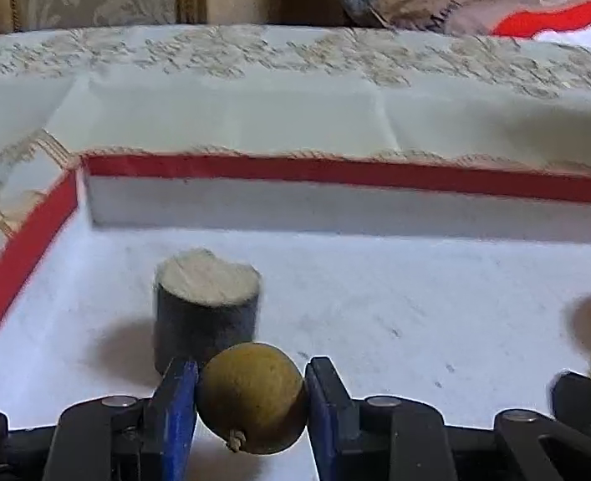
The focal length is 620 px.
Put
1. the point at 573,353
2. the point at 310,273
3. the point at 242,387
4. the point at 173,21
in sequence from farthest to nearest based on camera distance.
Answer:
1. the point at 173,21
2. the point at 310,273
3. the point at 573,353
4. the point at 242,387

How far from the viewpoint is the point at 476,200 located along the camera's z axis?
0.871 ft

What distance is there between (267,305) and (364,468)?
13.5 centimetres

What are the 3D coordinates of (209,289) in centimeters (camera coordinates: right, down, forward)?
(-2.6, 1.5, 19.0)

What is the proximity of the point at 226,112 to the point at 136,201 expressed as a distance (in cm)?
13.7

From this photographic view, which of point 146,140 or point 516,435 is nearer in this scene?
point 516,435

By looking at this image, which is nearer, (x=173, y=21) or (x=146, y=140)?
(x=146, y=140)

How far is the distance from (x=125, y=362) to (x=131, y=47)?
35.5 cm

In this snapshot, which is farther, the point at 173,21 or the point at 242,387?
the point at 173,21

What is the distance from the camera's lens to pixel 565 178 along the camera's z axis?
0.863ft

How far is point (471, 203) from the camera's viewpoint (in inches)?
10.47

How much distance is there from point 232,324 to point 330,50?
354 mm

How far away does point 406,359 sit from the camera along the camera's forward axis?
214 mm

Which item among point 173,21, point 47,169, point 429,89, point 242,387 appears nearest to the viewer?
point 242,387

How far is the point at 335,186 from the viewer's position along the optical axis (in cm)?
26.2

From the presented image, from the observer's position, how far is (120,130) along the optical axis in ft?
1.155

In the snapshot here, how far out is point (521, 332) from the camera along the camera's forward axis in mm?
225

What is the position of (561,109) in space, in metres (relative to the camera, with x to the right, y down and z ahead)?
(0.196, -0.094, 0.424)

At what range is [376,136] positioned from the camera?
0.364 meters

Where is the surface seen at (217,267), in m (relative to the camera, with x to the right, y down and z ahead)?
(-0.025, 0.009, 0.202)

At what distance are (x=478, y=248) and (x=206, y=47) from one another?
310 millimetres

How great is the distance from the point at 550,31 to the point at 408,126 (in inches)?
30.95

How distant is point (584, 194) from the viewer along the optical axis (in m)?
0.265
